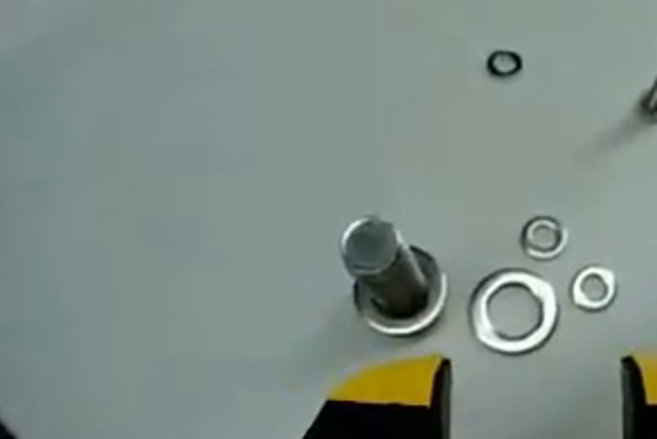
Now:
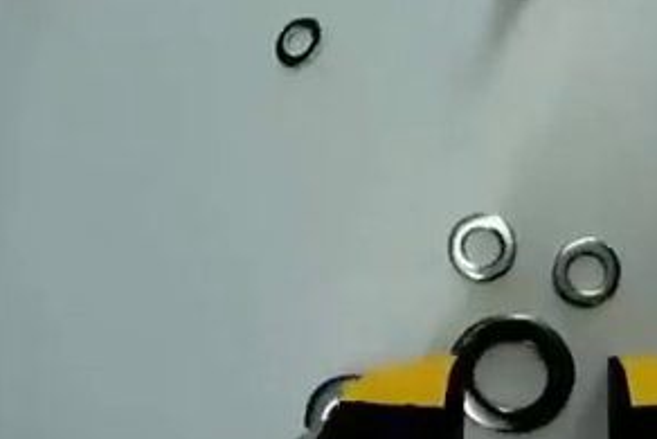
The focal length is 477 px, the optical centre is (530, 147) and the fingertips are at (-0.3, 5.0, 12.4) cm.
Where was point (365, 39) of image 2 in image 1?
[538, 87]
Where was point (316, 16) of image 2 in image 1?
[520, 55]
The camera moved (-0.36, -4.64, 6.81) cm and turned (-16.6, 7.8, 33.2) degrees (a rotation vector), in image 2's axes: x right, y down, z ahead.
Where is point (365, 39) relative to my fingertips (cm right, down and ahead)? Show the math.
Same point in image 1: (538, 87)
Lens distortion: too large to triangulate
Estimated depth ~ 15.0 cm
Right of the camera ~ -5.5 cm
Down from the camera ~ -3.6 cm
From the fingertips = (right, down, depth) - fingertips = (-5.5, -3.6, 15.0) - (-0.3, 5.0, 12.4) = (-5.2, -8.6, 2.6) cm
Is that point where the fingertips would close? no
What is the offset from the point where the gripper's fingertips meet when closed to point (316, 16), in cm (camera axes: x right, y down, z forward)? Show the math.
Same point in image 1: (520, 55)
Lens distortion: too large to triangulate
Estimated depth ~ 15.3 cm
Right of the camera ~ -7.6 cm
Down from the camera ~ -4.6 cm
From the fingertips = (right, down, depth) - fingertips = (-7.6, -4.6, 15.3) - (-0.3, 5.0, 12.4) = (-7.3, -9.6, 2.9) cm
Is that point where the fingertips would close? no
